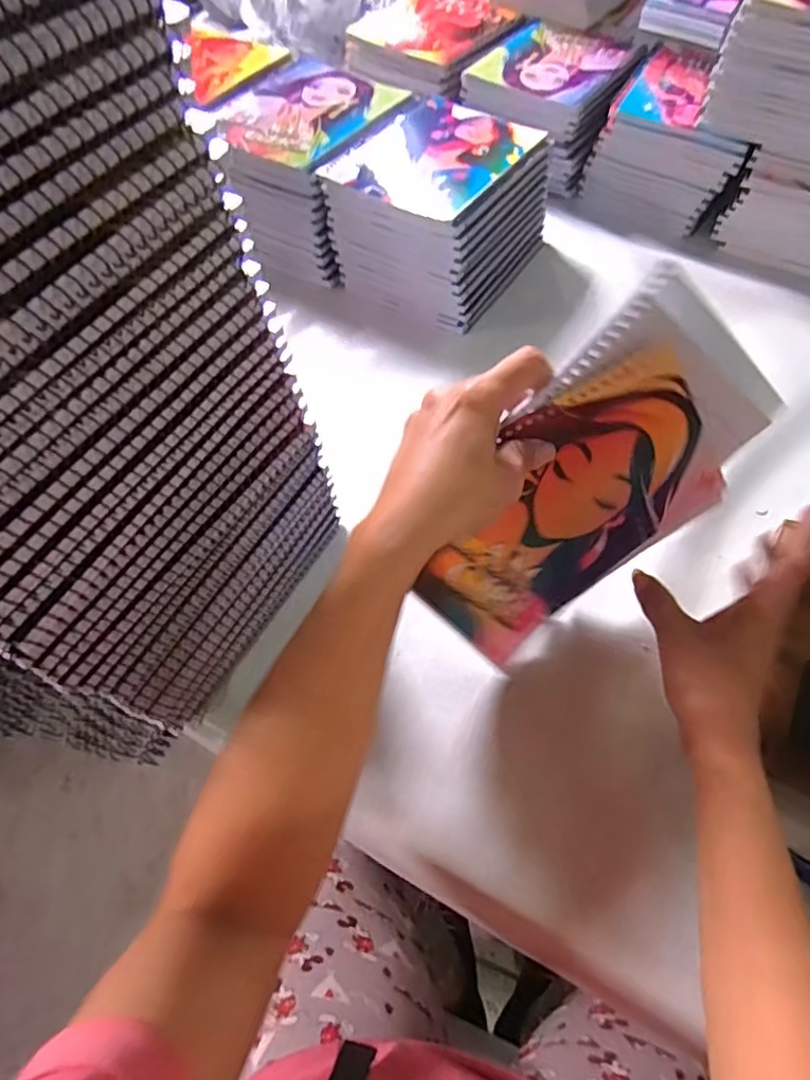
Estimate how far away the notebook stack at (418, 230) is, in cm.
65.2
